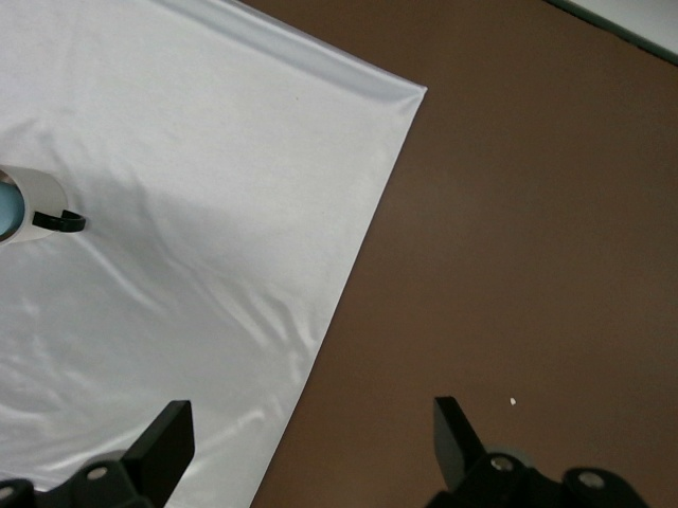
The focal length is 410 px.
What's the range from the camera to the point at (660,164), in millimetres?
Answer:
582 millimetres
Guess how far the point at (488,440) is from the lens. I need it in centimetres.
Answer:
61.2 centimetres
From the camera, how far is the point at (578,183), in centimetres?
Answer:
57.5 centimetres
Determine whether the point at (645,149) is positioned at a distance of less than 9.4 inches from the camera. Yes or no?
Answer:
no
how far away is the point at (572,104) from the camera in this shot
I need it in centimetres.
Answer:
56.1 centimetres
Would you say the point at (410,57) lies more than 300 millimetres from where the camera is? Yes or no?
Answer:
yes
